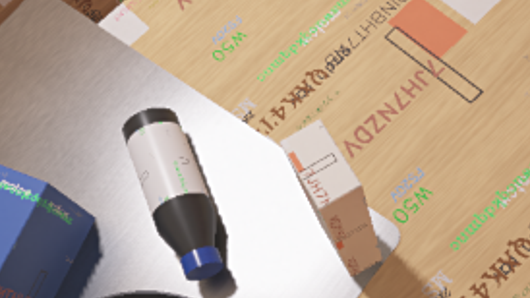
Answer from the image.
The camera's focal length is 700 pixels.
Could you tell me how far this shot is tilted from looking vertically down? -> 29 degrees
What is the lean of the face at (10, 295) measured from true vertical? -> 0 degrees
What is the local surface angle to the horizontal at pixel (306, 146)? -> 0 degrees
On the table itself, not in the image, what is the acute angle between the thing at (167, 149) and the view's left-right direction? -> 69 degrees
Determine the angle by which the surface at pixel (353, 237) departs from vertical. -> 0 degrees
